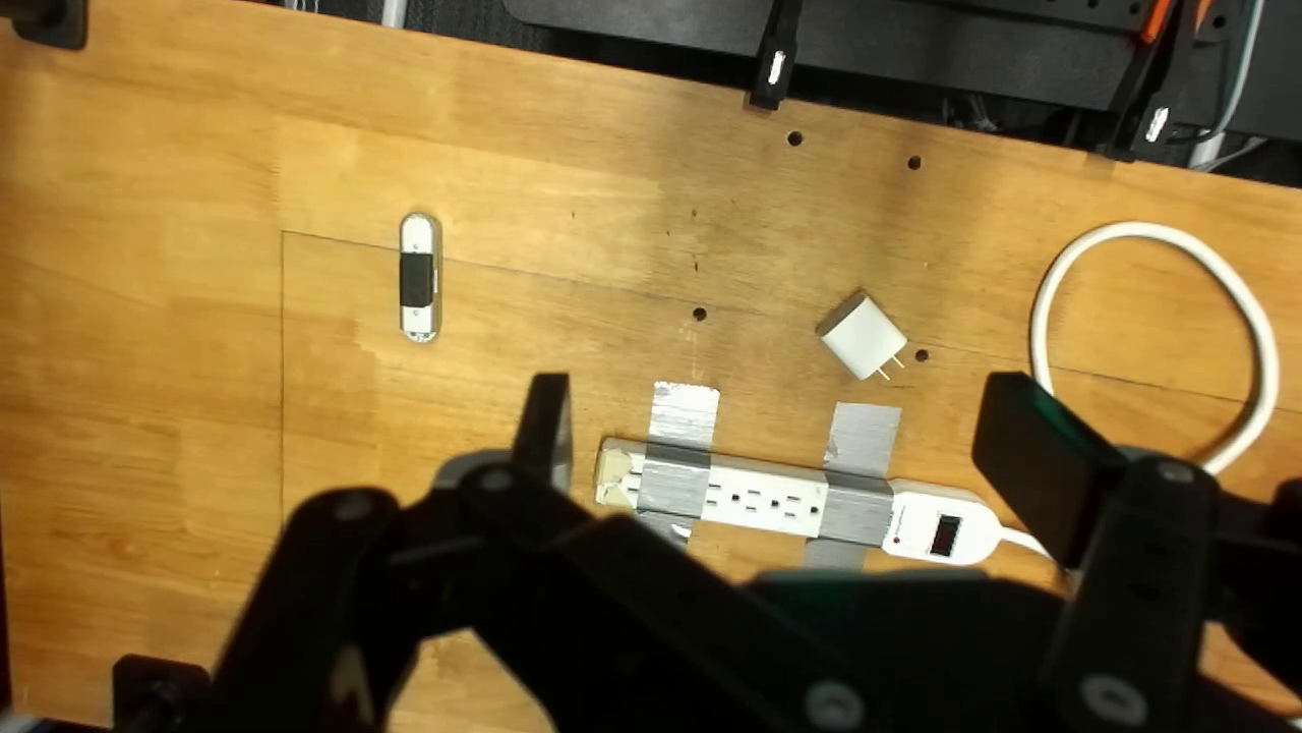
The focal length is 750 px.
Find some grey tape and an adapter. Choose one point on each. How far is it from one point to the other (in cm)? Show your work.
Grey tape: at (862, 510), depth ≈ 53.1 cm
Adapter: at (863, 337), depth ≈ 50.5 cm
Difference in the image plane ≈ 12.2 cm
Depth difference = 53.1 - 50.5 = 2.6 cm
Total distance = √(difference in the image plane² + depth difference²) = √(12.2² + 2.6²) = 12.5 cm
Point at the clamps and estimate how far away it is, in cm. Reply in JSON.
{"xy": [779, 60], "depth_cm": 47.1}
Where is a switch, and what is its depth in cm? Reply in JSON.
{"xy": [943, 536], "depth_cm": 53.4}
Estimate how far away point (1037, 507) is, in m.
0.139
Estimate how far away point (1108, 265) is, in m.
0.503
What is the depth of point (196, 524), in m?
0.605
